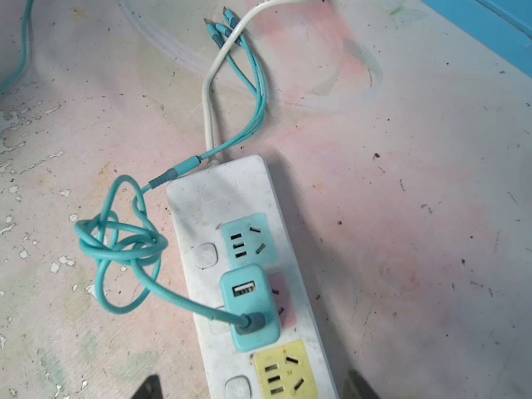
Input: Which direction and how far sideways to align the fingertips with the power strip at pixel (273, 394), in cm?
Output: Taken left-right from the claw, the power strip at pixel (273, 394) is located 1.7 centimetres right.
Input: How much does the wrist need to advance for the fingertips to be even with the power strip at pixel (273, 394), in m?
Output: Along the tool axis, the power strip at pixel (273, 394) sits beyond the tool tip by 0.068 metres.
